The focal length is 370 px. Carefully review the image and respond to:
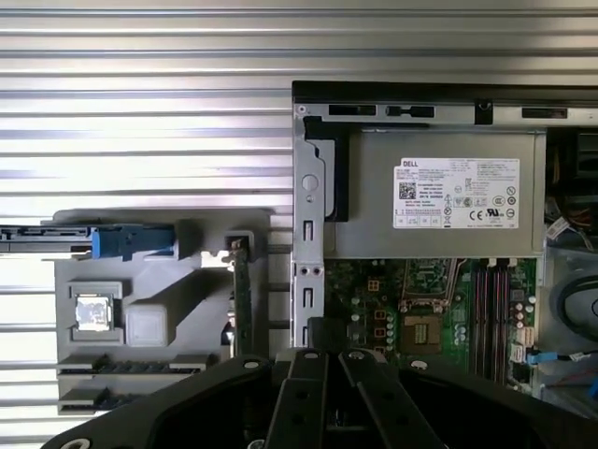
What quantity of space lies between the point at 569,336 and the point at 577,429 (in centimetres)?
39.3

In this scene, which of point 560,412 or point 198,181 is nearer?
point 560,412

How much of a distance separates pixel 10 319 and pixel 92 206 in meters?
0.15

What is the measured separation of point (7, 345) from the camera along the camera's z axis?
38.1 centimetres

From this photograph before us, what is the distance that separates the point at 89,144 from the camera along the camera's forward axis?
371 millimetres

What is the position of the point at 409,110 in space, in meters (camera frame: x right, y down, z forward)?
(0.063, -0.068, 0.211)

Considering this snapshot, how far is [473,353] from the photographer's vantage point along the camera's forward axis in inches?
14.68

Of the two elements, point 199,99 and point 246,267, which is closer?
point 246,267

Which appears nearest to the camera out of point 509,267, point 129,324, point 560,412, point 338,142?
point 560,412

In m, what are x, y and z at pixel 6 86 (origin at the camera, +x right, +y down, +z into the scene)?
(-0.296, -0.143, 0.368)

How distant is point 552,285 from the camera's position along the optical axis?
0.39 metres

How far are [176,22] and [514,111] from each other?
0.32 meters

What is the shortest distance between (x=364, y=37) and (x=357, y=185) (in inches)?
8.81

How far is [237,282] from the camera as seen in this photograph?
300mm

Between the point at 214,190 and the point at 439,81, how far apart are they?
25.4 cm

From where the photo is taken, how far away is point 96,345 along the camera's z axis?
0.36 m

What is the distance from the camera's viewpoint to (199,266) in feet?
1.22

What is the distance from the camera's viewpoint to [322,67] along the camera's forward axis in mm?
370

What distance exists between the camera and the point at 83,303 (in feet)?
1.18

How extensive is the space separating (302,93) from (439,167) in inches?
3.68

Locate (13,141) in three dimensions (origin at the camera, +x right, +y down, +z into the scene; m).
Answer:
(-0.291, -0.089, 0.371)

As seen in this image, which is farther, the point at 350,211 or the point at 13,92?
the point at 13,92

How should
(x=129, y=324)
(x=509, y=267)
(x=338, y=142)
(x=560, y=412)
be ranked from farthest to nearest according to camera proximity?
1. (x=509, y=267)
2. (x=129, y=324)
3. (x=338, y=142)
4. (x=560, y=412)
